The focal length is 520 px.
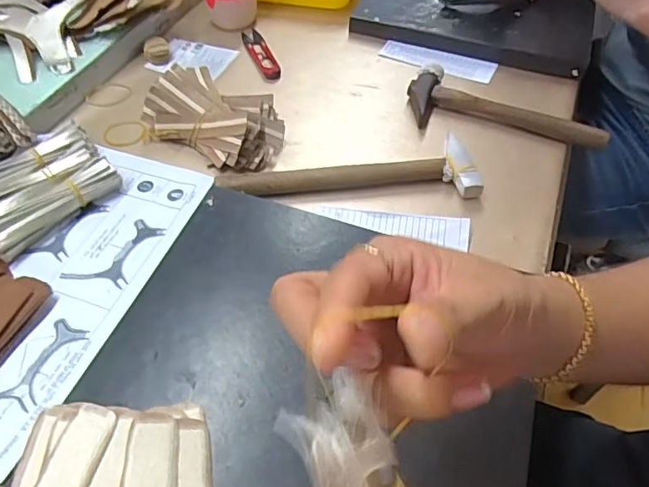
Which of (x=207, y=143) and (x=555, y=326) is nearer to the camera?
(x=555, y=326)

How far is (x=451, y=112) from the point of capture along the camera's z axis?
586 millimetres

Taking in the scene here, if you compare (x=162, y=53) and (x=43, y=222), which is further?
(x=162, y=53)

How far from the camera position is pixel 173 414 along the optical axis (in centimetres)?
34.1

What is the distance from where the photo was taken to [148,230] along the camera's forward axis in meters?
0.476

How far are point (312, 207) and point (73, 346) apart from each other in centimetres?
23.6

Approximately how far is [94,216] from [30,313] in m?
0.110

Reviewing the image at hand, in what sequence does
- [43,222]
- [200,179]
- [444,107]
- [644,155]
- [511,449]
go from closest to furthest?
[511,449] → [43,222] → [200,179] → [444,107] → [644,155]

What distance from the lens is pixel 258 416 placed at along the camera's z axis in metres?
0.351

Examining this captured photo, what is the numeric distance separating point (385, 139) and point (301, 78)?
13.7 centimetres

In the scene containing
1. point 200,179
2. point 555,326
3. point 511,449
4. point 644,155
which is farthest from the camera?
point 644,155

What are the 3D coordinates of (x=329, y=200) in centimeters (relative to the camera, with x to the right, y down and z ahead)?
(0.5, -4.2, 50.3)

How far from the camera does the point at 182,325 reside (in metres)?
0.394

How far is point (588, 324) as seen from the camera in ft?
0.849

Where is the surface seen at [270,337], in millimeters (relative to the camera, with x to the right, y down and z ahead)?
(-40, 69, 389)

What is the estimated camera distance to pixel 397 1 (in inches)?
27.23

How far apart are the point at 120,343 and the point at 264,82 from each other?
0.358m

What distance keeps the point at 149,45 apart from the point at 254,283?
38.8cm

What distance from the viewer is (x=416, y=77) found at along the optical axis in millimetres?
595

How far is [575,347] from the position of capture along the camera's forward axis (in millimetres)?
261

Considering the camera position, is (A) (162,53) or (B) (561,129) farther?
(A) (162,53)

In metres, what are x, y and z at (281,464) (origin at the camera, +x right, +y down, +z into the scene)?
(-0.027, 0.140, 0.334)

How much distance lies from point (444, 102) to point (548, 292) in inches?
15.64
